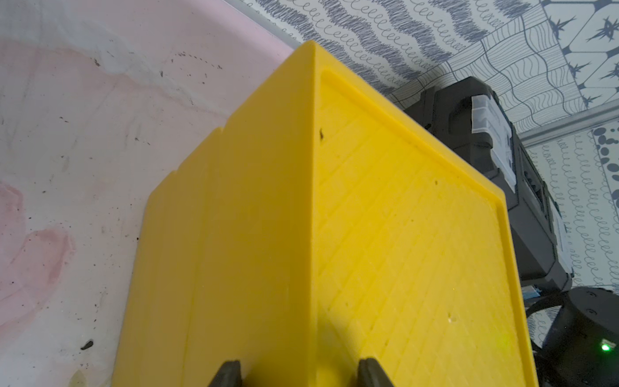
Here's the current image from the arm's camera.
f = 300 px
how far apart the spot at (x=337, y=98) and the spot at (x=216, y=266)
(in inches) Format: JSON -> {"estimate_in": 3.3}
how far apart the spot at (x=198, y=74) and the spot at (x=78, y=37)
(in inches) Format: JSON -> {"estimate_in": 4.3}
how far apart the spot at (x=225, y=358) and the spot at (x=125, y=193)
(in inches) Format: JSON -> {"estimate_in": 8.2}
